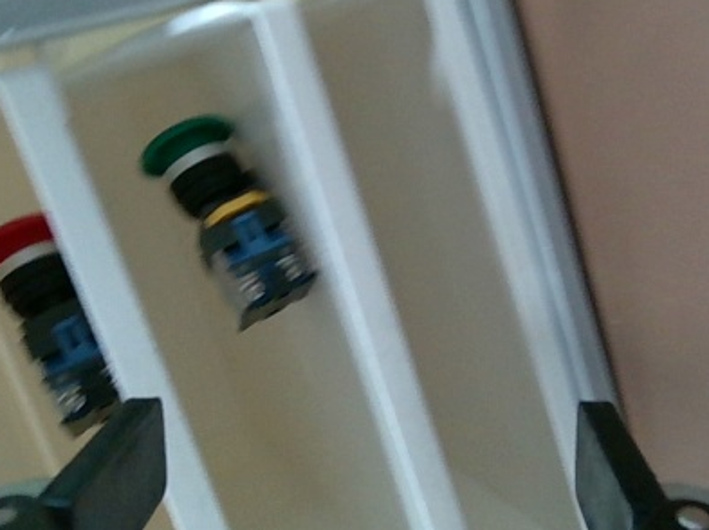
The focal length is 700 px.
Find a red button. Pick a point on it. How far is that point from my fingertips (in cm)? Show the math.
Where the fingertips would meet: pixel (371, 439), depth ≈ 16.4 cm
Red button: pixel (27, 276), depth ≈ 25.9 cm
Ahead = object depth − fingertip depth = 25.9 − 16.4 = 9.5 cm
Right of the fingertips ≈ -13.4 cm
Down from the fingertips ≈ -2.4 cm
Total distance = √(ahead² + right² + down²) = √(9.5² + (-13.4)² + (-2.4)²) = 16.6 cm
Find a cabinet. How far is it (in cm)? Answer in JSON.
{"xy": [507, 114], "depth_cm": 25.3}
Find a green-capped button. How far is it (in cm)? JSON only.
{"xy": [222, 206], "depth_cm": 26.1}
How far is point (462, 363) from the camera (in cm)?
29.8
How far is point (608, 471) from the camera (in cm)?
12.4
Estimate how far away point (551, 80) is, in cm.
24.6
